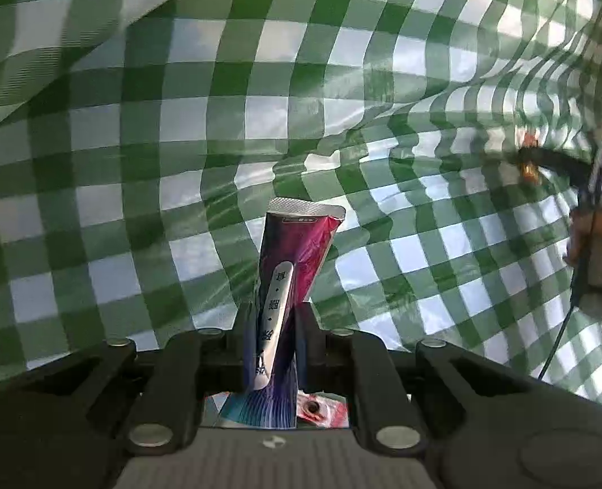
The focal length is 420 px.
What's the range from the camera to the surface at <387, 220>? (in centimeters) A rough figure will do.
About 37cm.
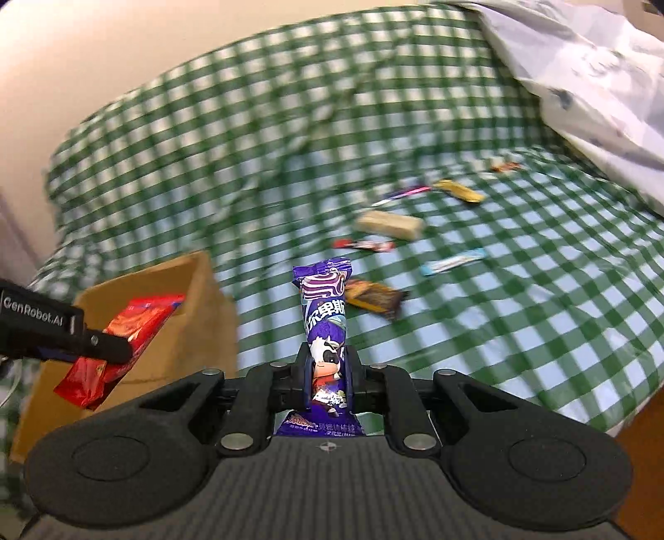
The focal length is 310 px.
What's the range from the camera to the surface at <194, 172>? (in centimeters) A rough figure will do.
About 60cm.
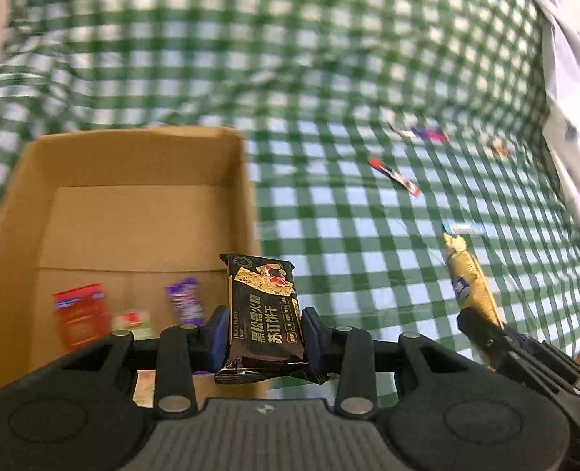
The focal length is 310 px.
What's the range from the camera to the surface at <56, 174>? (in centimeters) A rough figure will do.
About 33cm.
